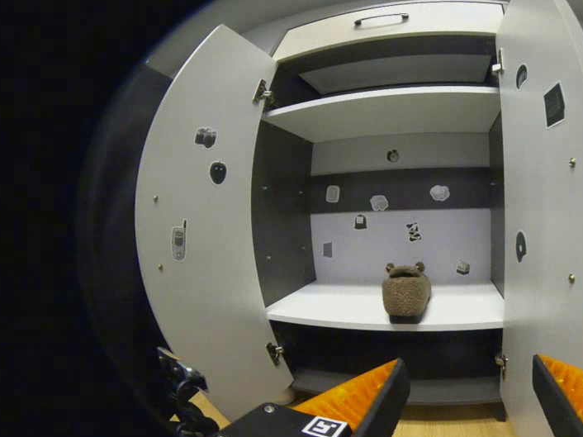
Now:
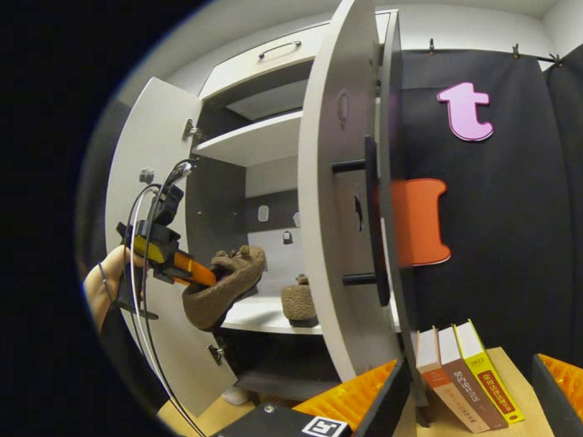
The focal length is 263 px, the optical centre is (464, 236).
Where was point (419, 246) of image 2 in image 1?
hidden
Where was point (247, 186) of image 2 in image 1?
[313, 163]
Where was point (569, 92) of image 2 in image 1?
out of view
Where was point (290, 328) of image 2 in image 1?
[390, 324]
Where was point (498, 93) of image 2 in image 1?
hidden
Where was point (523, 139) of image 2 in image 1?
out of view
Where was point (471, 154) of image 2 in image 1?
hidden
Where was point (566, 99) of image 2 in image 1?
out of view
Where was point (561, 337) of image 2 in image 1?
out of view
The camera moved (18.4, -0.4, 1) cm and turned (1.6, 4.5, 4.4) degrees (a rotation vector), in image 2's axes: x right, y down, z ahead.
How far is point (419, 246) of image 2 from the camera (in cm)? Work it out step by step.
Match in image 1: hidden, so can't triangulate
Estimated depth ≈ 82.4 cm
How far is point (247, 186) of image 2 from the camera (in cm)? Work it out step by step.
Match in image 1: (313, 163)
Lens distortion: too large to triangulate
Estimated depth ≈ 61.9 cm
